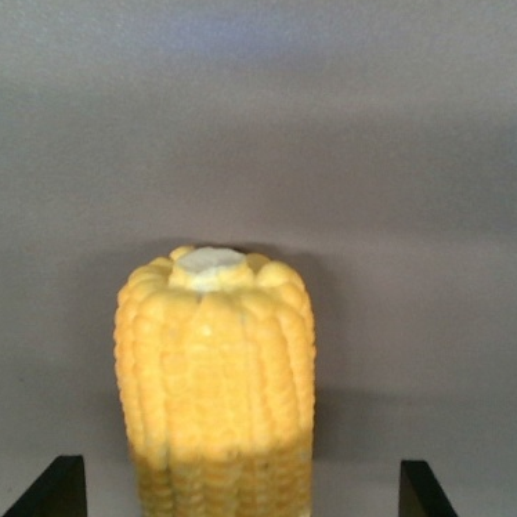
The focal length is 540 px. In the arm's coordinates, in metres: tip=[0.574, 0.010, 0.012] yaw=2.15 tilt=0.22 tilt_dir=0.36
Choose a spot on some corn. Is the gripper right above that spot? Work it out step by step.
Corn: pixel (217, 414)
Going straight down, the gripper lands at: (247, 471)
Gap right in the picture ≈ -0.001 m
Gap up in the picture ≈ 0.044 m
Picture right, in the arm's axes = (cos(yaw), sin(yaw)) = (cos(2.15), sin(2.15)) = (-0.547, 0.837)
Picture up, in the arm's axes = (-sin(yaw), cos(yaw)) = (-0.837, -0.547)
Move = gap right * picture right + gap up * picture up = -0.001 * (-0.547, 0.837) + 0.044 * (-0.837, -0.547) = (-0.036, -0.025) m
New position = tip + move = (0.574, 0.010) + (-0.036, -0.025) = (0.538, -0.015) m
Distance to move = sqrt((-0.036)^2 + (-0.025)^2) = 0.044 m
Lined up (within 0.02 m)? 0.044 >= 0.02, so no
